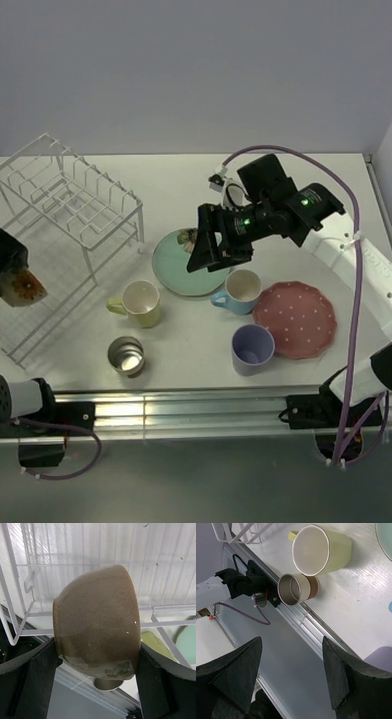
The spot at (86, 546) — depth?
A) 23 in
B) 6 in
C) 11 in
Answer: C
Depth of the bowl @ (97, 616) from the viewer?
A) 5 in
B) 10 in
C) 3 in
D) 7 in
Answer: A
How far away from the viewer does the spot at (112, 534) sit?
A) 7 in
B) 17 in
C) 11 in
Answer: C
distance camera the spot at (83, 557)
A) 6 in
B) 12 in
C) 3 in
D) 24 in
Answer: B
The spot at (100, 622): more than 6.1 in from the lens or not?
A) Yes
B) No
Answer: B
